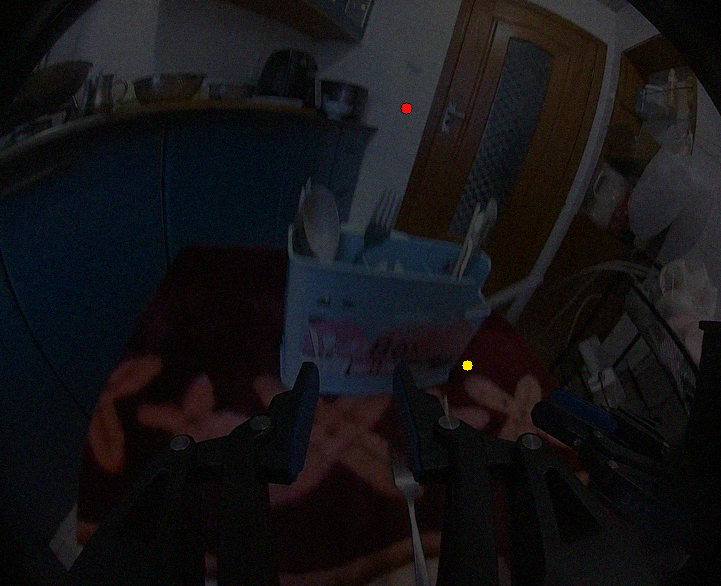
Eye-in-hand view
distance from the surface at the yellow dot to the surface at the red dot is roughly 146.2cm
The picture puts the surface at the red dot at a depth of 124.6cm.
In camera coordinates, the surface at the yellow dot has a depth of 33.7cm.
